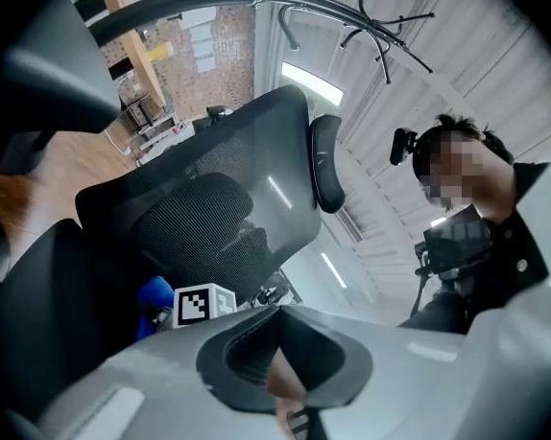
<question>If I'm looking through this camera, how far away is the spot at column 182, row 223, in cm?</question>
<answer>about 21.7cm</answer>
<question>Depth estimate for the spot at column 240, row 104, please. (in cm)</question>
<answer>about 246.9cm</answer>
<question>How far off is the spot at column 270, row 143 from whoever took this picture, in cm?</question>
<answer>about 28.7cm</answer>
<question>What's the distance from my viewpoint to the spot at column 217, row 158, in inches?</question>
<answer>about 8.7in</answer>
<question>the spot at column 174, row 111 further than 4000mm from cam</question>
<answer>no</answer>
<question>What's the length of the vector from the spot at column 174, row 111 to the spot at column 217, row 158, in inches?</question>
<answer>about 107.7in</answer>
